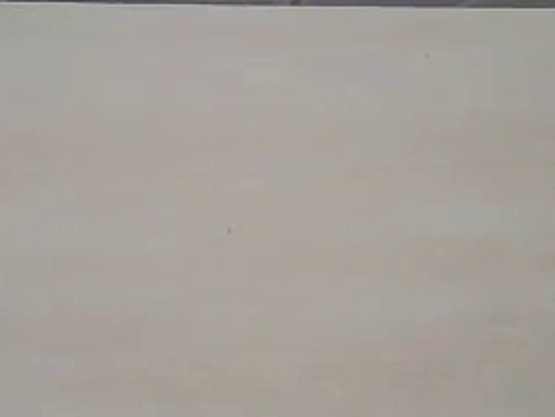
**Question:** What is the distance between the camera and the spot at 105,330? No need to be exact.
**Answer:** 16 in.

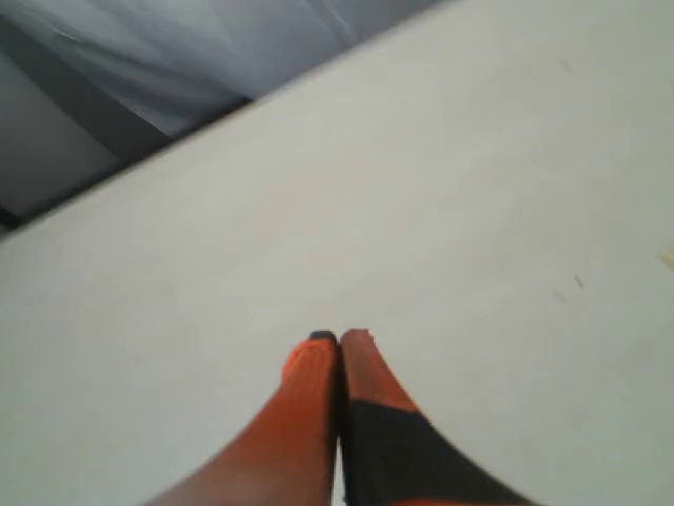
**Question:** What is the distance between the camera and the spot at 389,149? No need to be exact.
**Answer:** 21 in.

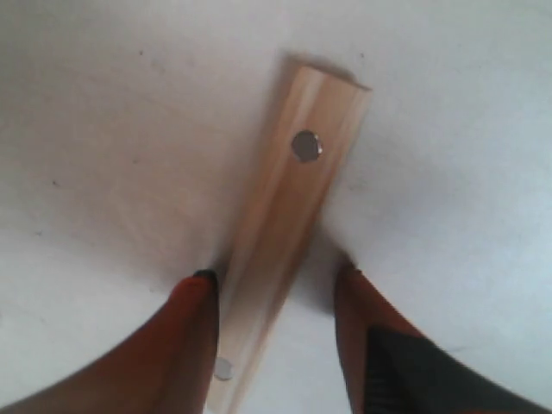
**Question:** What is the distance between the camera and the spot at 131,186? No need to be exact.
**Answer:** 5 in.

